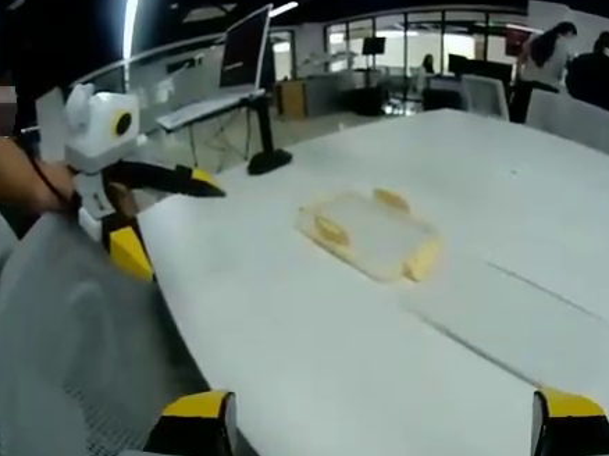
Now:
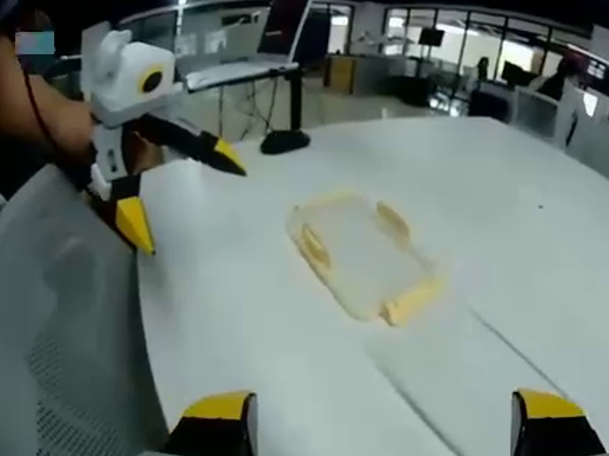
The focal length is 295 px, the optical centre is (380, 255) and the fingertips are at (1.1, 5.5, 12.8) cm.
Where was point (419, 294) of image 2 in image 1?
[430, 252]
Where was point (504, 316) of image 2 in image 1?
[508, 258]
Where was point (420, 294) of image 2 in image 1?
[430, 252]
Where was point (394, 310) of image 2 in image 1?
[415, 268]
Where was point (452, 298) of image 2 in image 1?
[459, 252]
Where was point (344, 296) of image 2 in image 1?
[366, 266]
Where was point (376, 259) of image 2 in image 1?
[385, 234]
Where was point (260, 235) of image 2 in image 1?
[271, 237]
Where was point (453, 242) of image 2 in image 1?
[448, 211]
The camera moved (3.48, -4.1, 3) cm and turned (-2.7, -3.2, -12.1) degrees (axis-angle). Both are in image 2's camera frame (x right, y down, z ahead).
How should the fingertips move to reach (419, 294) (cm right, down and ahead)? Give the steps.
Same point in image 1: (430, 252)
Lens distortion: small
With the camera's turn undone = (430, 252) rotated by (2.7, 3.2, 12.1) degrees = (448, 251)
Disparity in y = 251 - 294 = -43 px
Pixels from centre = 251 - 255 = -4 px
Depth = (focal length * move down - pixels from centre * move ahead) / disparity = (295 * (-4.1) - (-4) * 3) / (-43) = (-1209.5 - (-12)) / (-43) = -1197.5 / (-43) = 27.8 cm
Right of the camera = (x - centre x) * depth / focal length = (419 - 380) * 27.8 / 295 = 3.7 cm
Down from the camera = (y - centre y) * depth / focal length = (294 - 255) * 27.8 / 295 = 3.7 cm
Offset = (right, down, depth) - fingertips = (3.7, 3.7, 27.8) - (1.1, 5.5, 12.8) = (2.6, -1.8, 15.0) cm
If I closed now, would that point be between the fingertips? no
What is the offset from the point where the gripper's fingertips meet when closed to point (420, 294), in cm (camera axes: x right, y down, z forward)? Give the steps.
Same point in image 1: (430, 252)
Lens distortion: small
With the camera's turn undone = (430, 252) rotated by (2.7, 3.2, 12.1) degrees = (448, 251)
Disparity in y = 251 - 294 = -43 px
Pixels from centre = 251 - 255 = -4 px
Depth = (focal length * move down - pixels from centre * move ahead) / disparity = (295 * (-4.1) - (-4) * 3) / (-43) = (-1209.5 - (-12)) / (-43) = -1197.5 / (-43) = 27.8 cm
Right of the camera = (x - centre x) * depth / focal length = (420 - 380) * 27.8 / 295 = 3.8 cm
Down from the camera = (y - centre y) * depth / focal length = (294 - 255) * 27.8 / 295 = 3.7 cm
Offset = (right, down, depth) - fingertips = (3.8, 3.7, 27.8) - (1.1, 5.5, 12.8) = (2.7, -1.8, 15.0) cm
If I closed now, would that point be between the fingertips? no
